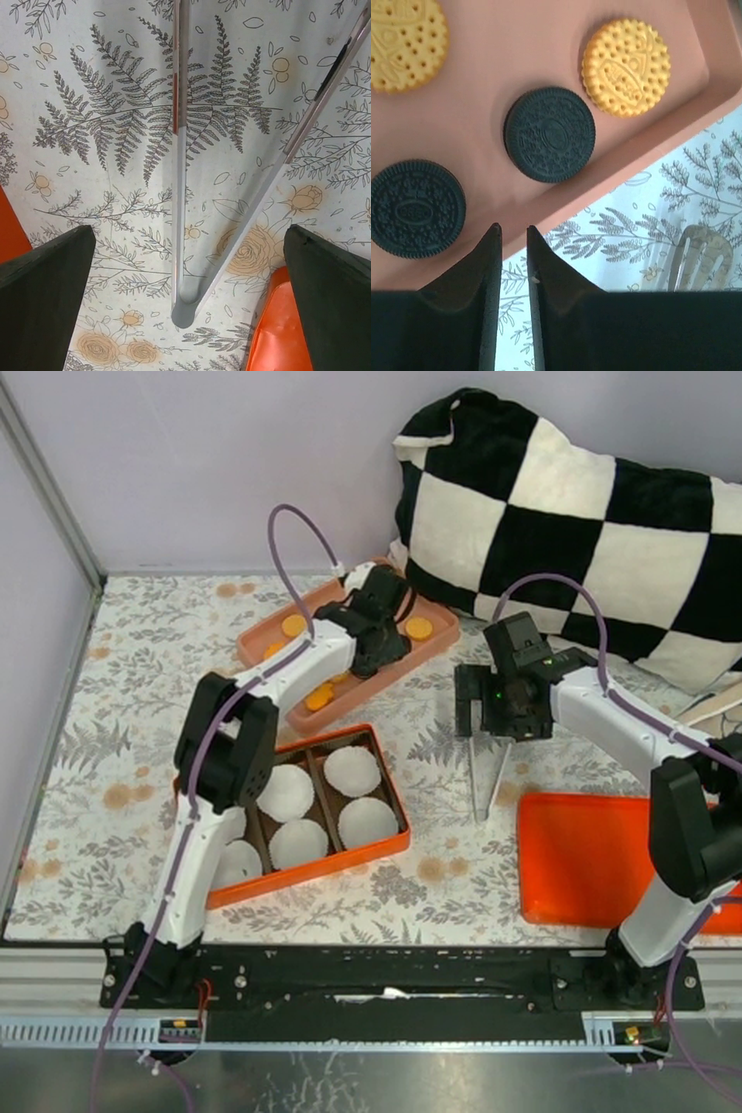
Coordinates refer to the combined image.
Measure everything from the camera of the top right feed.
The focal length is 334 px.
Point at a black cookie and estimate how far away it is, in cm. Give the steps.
Position in the image: (414, 208)
Edge pixels: (414, 160), (414, 258)
Apparent span = 258 − 160 = 98 px
True span ≈ 4.7 cm
Depth = focal length × true span ÷ apparent span = 334 × 4.7 ÷ 98 = 16.0 cm
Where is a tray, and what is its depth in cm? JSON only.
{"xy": [500, 62], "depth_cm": 16.2}
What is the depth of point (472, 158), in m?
0.169
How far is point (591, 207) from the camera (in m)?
0.214
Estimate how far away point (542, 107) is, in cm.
16.2
